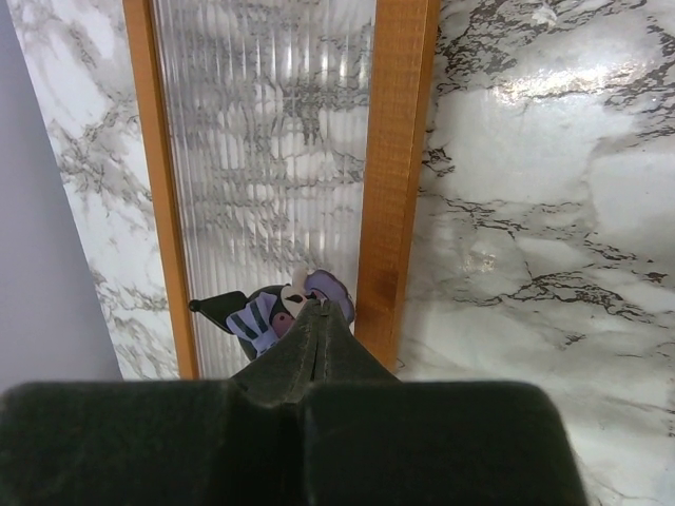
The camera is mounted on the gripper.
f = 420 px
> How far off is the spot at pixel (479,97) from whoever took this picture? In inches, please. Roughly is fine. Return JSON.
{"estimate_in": 6}
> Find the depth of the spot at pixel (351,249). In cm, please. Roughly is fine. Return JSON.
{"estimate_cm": 21}
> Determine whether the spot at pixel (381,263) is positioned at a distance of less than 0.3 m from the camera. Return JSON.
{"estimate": true}
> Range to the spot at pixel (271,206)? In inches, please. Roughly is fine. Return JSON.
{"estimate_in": 9}
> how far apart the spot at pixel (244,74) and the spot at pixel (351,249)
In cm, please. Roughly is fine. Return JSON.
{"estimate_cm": 11}
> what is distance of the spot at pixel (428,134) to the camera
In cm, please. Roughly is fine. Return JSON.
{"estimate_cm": 17}
